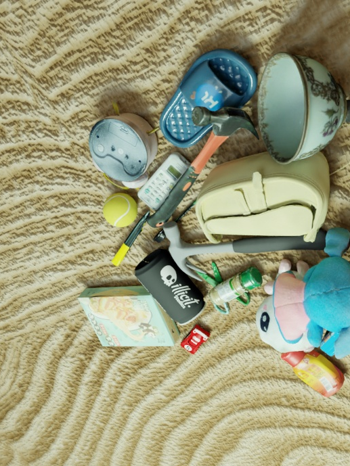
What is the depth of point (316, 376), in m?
1.234
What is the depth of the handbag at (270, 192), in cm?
102.7
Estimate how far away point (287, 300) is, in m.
1.113
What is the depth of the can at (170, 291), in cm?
124.2
